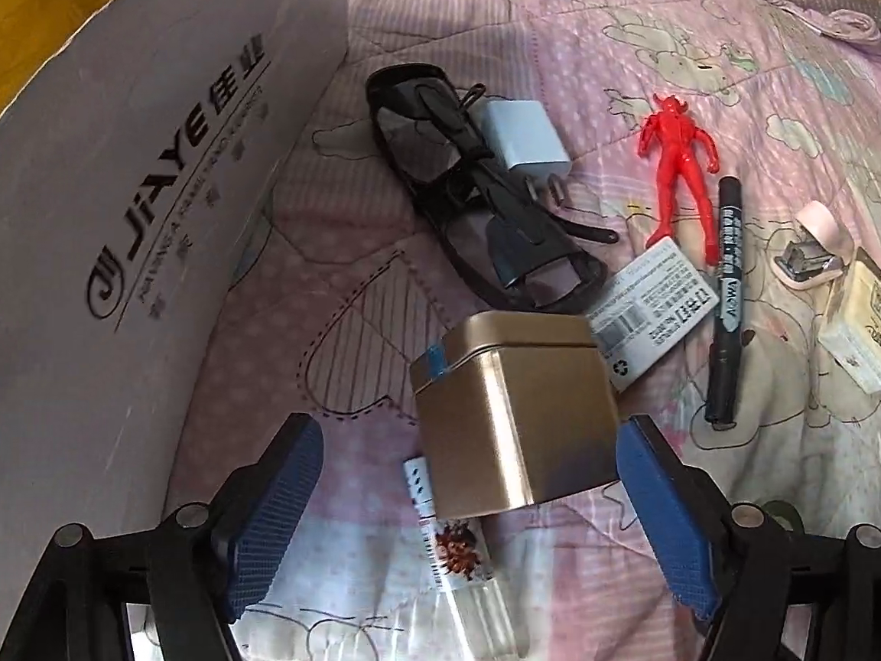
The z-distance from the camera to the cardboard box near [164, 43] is 8.6 cm.
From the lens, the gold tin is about 12.0 cm away.
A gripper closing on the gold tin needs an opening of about 6.0 cm.
